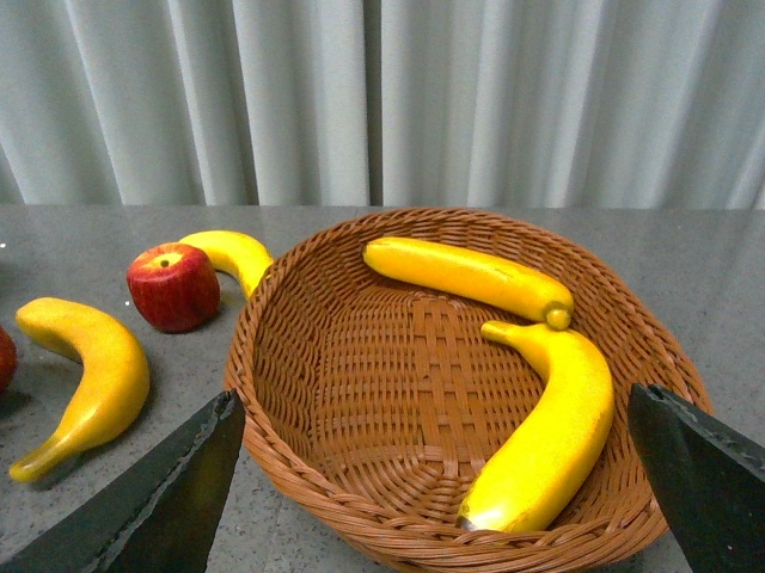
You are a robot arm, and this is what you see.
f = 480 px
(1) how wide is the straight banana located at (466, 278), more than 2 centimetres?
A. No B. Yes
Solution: B. Yes
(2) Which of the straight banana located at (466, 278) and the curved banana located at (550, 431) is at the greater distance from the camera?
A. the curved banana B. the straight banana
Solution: B. the straight banana
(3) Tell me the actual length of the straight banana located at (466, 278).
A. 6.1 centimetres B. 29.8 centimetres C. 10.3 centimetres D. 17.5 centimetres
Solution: D. 17.5 centimetres
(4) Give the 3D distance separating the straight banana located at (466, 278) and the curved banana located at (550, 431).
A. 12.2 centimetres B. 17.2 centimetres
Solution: B. 17.2 centimetres
